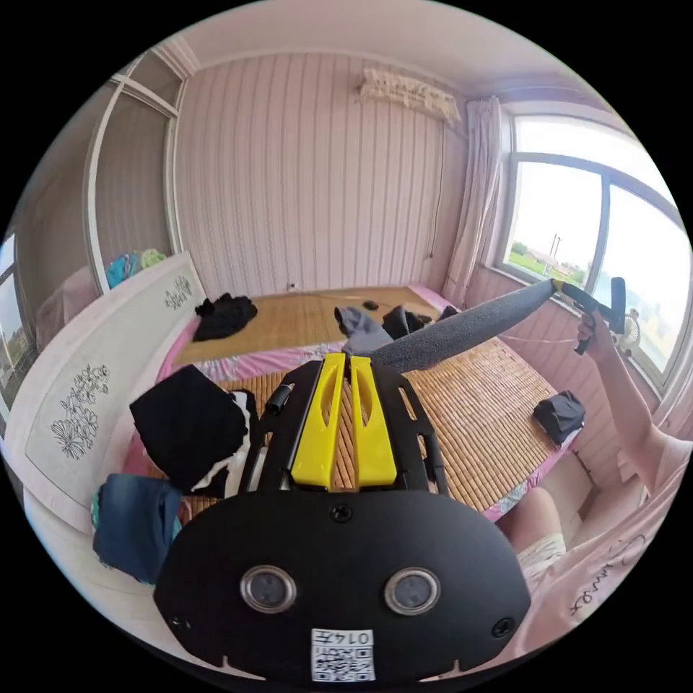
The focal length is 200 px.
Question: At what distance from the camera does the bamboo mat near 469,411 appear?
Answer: 86.7 cm

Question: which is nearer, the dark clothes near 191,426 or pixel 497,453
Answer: The dark clothes near 191,426

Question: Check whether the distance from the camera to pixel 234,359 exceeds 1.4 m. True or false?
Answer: False

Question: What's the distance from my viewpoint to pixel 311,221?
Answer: 161.2 cm

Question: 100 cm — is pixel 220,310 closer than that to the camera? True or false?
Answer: False

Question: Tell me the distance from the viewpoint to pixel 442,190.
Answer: 166.3 cm

